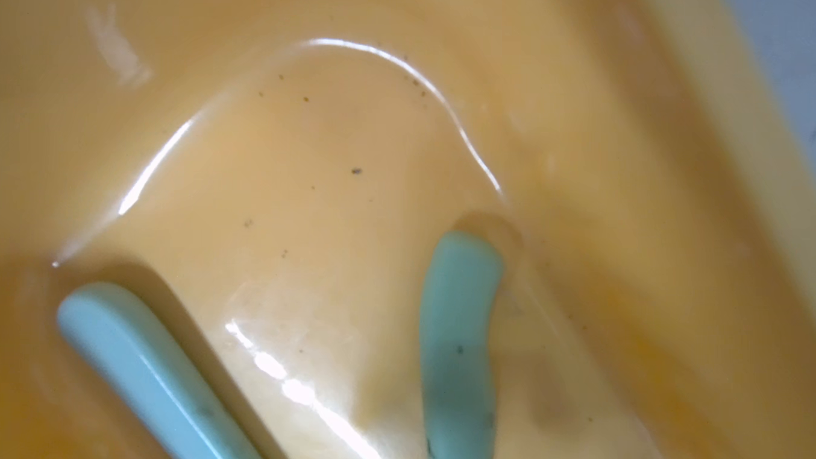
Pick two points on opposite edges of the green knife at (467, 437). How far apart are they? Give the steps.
Actual size: about 1.9 cm
Edge pixels: (426, 437), (494, 437)
Apparent size = 494 - 426 = 68 px
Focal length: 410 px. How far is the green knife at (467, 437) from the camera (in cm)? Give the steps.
Distance from the camera = focal length * actual size / apparent size = 410 * 1.9 / 68 = 11.5 cm
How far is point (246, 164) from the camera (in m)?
0.10
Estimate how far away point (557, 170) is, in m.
0.10
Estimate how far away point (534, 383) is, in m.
0.11
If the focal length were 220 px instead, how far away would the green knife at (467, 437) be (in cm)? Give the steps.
Distance from the camera = focal length * actual size / apparent size = 220 * 1.9 / 68 = 6.1 cm
